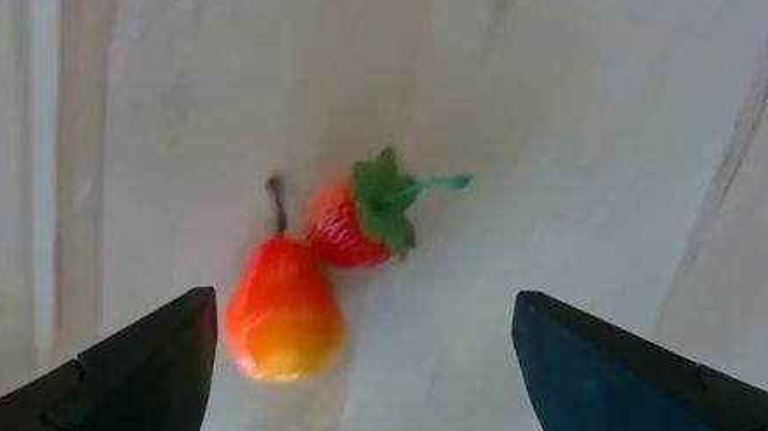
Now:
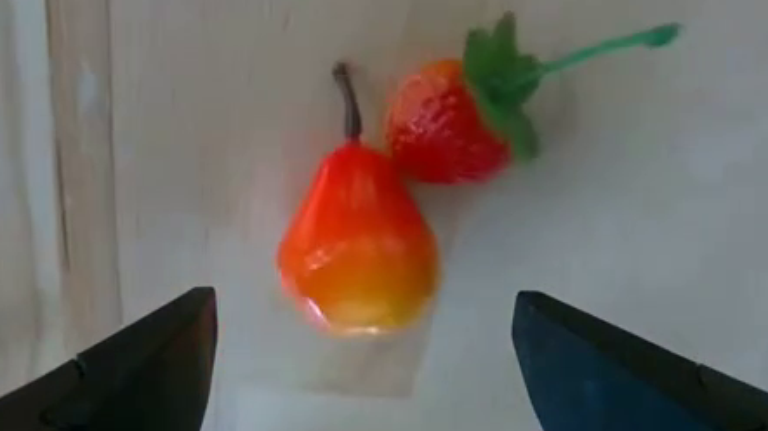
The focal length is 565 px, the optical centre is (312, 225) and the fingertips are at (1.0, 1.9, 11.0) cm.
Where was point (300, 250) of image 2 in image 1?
[238, 315]
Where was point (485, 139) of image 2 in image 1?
[367, 239]
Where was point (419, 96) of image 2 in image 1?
[324, 205]
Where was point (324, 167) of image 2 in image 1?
[257, 253]
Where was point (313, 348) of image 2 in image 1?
[253, 396]
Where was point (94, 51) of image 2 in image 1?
[90, 166]
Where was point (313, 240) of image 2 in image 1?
[248, 307]
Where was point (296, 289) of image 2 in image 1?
[236, 346]
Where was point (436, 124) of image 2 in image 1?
[338, 225]
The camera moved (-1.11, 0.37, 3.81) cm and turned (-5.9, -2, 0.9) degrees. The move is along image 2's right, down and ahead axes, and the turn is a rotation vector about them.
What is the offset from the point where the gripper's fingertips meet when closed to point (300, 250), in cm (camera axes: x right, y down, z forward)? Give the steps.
Match in image 1: (238, 315)
Lens distortion: small
Without the rotation = (238, 315) rotated by (5.9, 2, -0.9) degrees = (260, 257)
Parallax in x = 260 − 300 = -40 px
Pixels from centre = 260 − 312 = -52 px
Depth = (focal length × move right − pixels from centre × move ahead) ÷ parallax = (565 × (-1.11) − (-52) × 3.81) ÷ (-40) = (-627.15 − (-198.12)) ÷ (-40) = -429.03 ÷ (-40) = 10.7 cm
Right of the camera = (x − centre x) × depth ÷ focal length = (300 − 312) × 10.7 ÷ 565 = -0.2 cm
Down from the camera = (y − centre y) × depth ÷ focal length = (250 − 225) × 10.7 ÷ 565 = 0.5 cm
From the fingertips = (right, down, depth) − fingertips = (-0.2, 0.5, 10.7) − (1.0, 1.9, 11.0) = (-1.2, -1.4, -0.3) cm
Between the fingers? maybe
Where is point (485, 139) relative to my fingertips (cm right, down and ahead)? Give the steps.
Match in image 1: (367, 239)
Lens distortion: small
Without the rotation = (367, 239) rotated by (5.9, 2, -0.9) degrees = (387, 180)
Parallax in x = 387 − 485 = -98 px
Pixels from centre = 387 − 312 = 75 px
Depth = (focal length × move right − pixels from centre × move ahead) ÷ parallax = (565 × (-1.11) − 75 × 3.81) ÷ (-98) = (-627.15 − 285.75) ÷ (-98) = -912.9 ÷ (-98) = 9.3 cm
Right of the camera = (x − centre x) × depth ÷ focal length = (485 − 312) × 9.3 ÷ 565 = 2.8 cm
Down from the camera = (y − centre y) × depth ÷ focal length = (139 − 225) × 9.3 ÷ 565 = -1.4 cm
From the fingertips = (right, down, depth) − fingertips = (2.8, -1.4, 9.3) − (1.0, 1.9, 11.0) = (1.8, -3.3, -1.7) cm
Between the fingers? no
